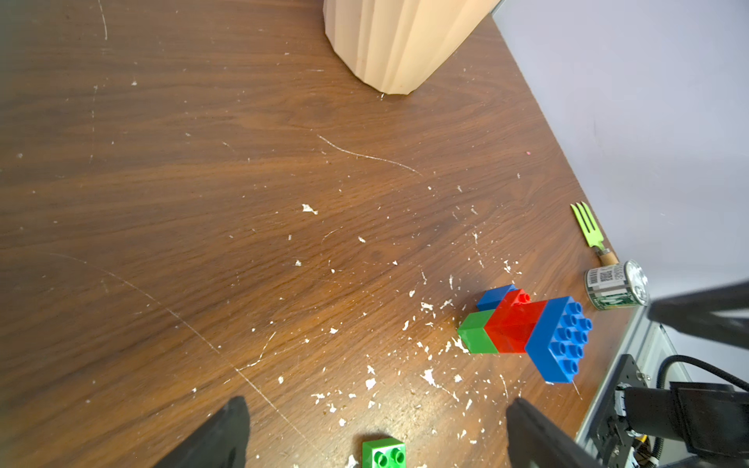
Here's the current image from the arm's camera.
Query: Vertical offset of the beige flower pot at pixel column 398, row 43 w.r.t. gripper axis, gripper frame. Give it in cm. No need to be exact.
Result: up 15
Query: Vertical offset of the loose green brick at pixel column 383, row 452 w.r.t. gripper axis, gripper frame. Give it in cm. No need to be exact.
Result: down 14
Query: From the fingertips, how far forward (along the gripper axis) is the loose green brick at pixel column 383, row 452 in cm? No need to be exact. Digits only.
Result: 6
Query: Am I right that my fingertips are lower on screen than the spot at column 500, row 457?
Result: no
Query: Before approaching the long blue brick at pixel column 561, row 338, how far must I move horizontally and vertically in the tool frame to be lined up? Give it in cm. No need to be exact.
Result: right 15, down 6
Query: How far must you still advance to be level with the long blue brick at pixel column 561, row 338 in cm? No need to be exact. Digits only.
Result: 9
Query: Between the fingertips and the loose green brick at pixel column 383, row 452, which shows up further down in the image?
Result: the loose green brick at pixel column 383, row 452
